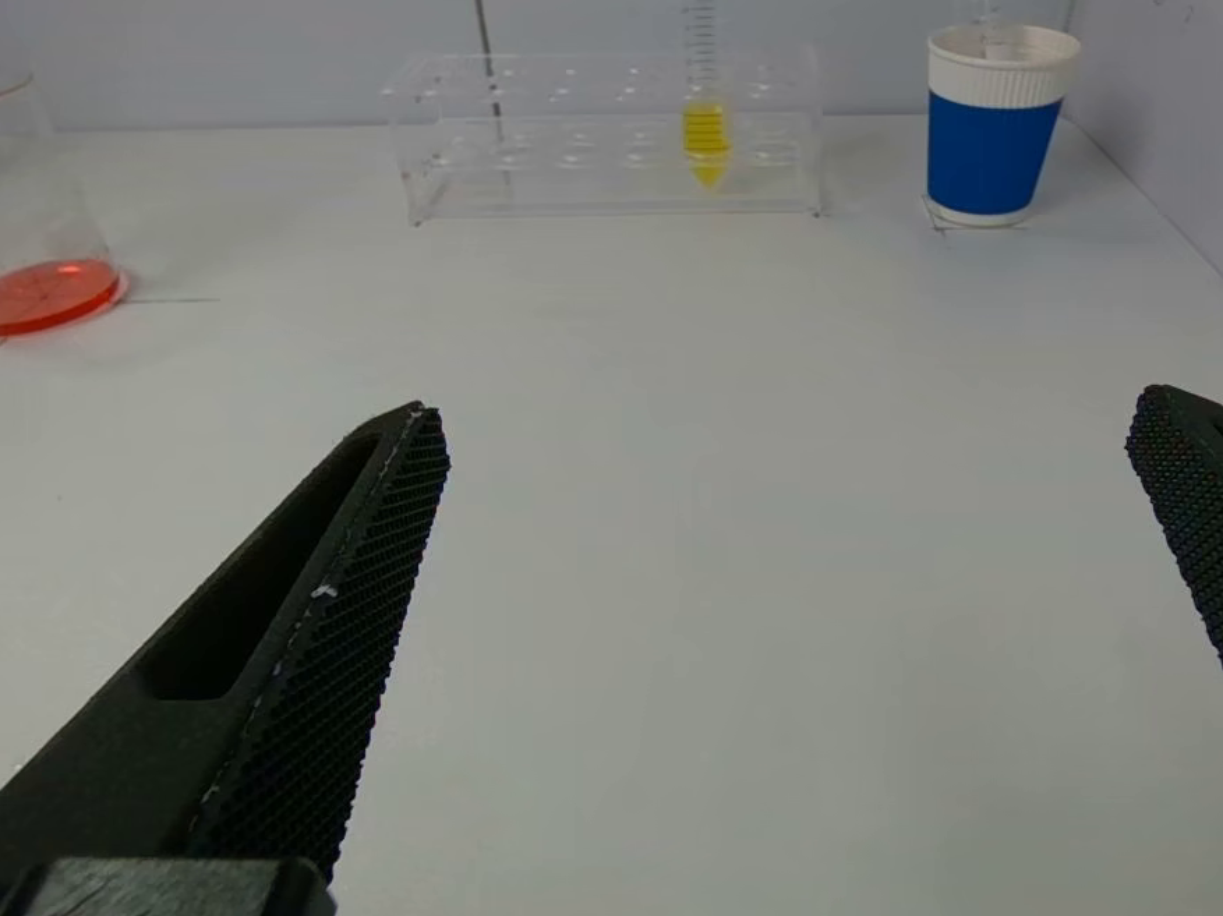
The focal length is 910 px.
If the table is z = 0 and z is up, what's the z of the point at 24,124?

Roughly 8.8 cm.

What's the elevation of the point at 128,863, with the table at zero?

Roughly 15.5 cm.

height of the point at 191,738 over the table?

Roughly 15.3 cm.

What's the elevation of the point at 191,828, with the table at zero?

Roughly 15.2 cm.

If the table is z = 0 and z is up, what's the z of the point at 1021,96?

Roughly 7.3 cm.

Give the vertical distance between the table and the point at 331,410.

Roughly 0.0 cm.

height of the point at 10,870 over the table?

Roughly 15.4 cm.

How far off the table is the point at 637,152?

Roughly 2.4 cm.

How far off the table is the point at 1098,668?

Roughly 0.0 cm.

